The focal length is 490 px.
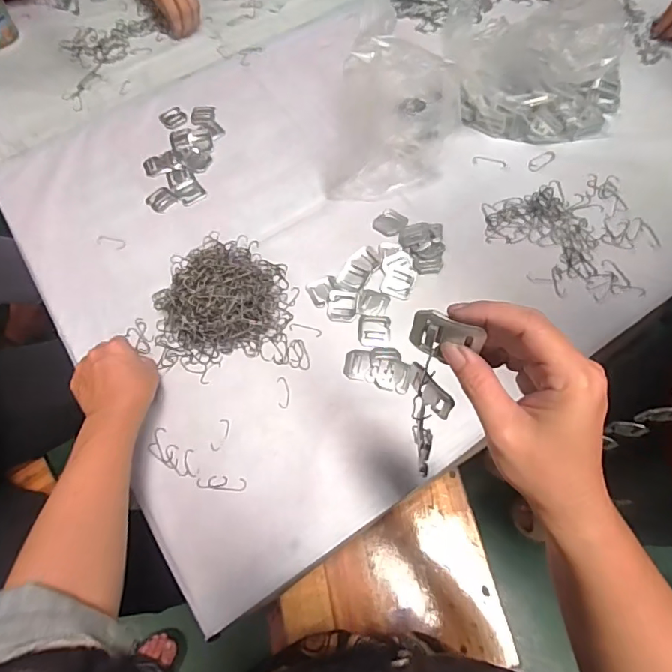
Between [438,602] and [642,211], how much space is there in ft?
2.00

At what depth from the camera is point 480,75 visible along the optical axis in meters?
0.75

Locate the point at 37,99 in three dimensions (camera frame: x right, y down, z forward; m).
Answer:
(-0.540, -0.429, 0.881)

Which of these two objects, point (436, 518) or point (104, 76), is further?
point (104, 76)

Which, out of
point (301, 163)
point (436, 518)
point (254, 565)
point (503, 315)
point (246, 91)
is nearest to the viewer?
point (503, 315)

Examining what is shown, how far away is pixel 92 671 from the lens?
0.29 m

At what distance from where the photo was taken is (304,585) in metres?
0.65

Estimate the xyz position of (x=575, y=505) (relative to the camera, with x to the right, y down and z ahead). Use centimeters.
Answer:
(12.3, 8.7, 25.0)

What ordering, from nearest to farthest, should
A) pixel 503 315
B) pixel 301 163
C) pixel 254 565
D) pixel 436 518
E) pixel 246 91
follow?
pixel 503 315
pixel 254 565
pixel 436 518
pixel 301 163
pixel 246 91

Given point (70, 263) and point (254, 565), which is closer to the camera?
point (254, 565)

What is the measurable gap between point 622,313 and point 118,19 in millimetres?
1067

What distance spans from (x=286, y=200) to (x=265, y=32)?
429 millimetres

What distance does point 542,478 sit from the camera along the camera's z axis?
0.818 ft

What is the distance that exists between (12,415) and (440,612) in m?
0.66

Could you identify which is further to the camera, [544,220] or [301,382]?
[544,220]

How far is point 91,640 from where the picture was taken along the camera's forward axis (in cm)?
31.8

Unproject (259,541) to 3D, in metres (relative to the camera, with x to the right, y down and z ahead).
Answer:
(-0.081, 0.217, 0.513)

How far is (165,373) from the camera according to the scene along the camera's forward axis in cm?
60.7

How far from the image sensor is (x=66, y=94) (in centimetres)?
88.4

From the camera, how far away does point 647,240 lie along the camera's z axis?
0.67m

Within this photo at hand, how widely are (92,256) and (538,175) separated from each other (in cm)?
66.7

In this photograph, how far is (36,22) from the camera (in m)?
0.97

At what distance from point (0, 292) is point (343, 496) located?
815 millimetres
